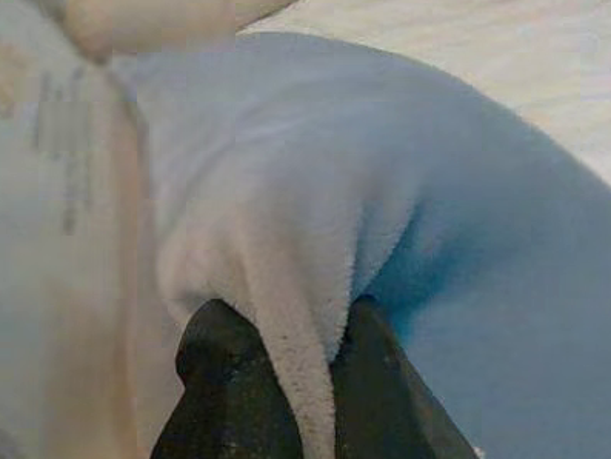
- Nearer to camera: the surface at x=591, y=76, or the surface at x=322, y=455? Answer in JSON.
- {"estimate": "surface at x=322, y=455"}
- Check whether the surface at x=396, y=387 lies at a greater depth than the surface at x=428, y=202. Answer in JSON.
- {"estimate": false}
- Is the surface at x=354, y=236 nearer the camera than the surface at x=377, y=375, or is it the reverse? Answer in JSON.
- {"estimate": "surface at x=377, y=375"}
- What distance separates the surface at x=299, y=290 from the camera? [m] Answer in JSON.
- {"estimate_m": 0.077}
